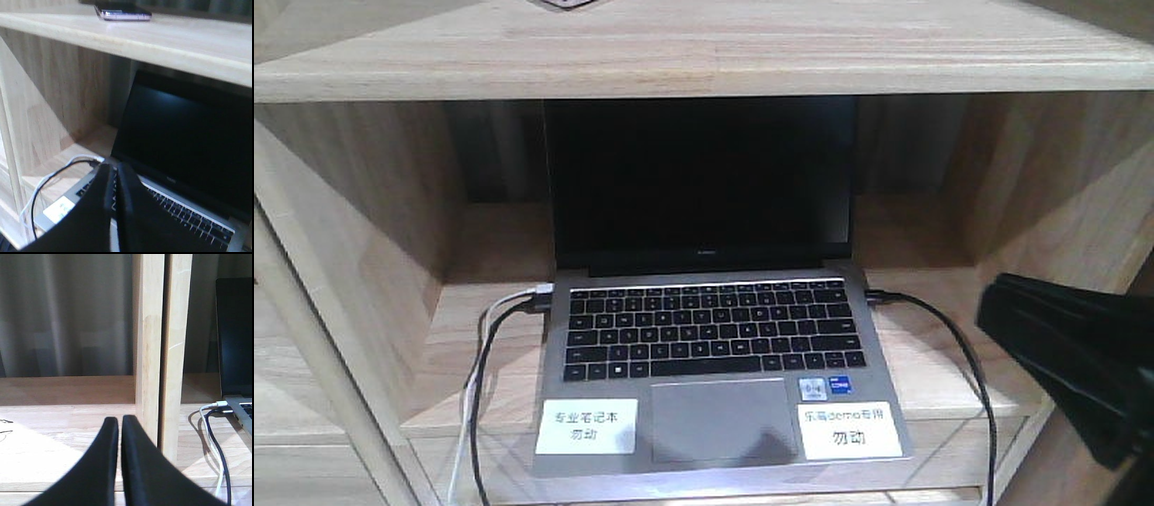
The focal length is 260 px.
**Based on this photo, what's the distance between the phone near column 122, row 12 and the point at column 144, row 170?**
34.5 cm

**Distance from camera: which is greater, the point at column 13, row 203 or the phone near column 122, row 12?**
the point at column 13, row 203

**In this picture, how far from the camera is the point at column 120, row 142?**
60.8 cm

**When you look at this photo, can you tell me which of the two, the point at column 172, row 38 or the point at column 167, row 221, is positioned farther away from the camera that took it?**
the point at column 172, row 38

**What's the z-distance of the point at column 121, row 188 from the camera?**
9.6 cm

**how far away is the point at column 144, row 170 from the camera in this shot**
58.7 cm

**How far away does the point at column 18, row 207 sit from the point where this was shot?**
59.8 cm

**The point at column 172, row 38 is how far from the point at column 18, row 207?**
51.6 cm

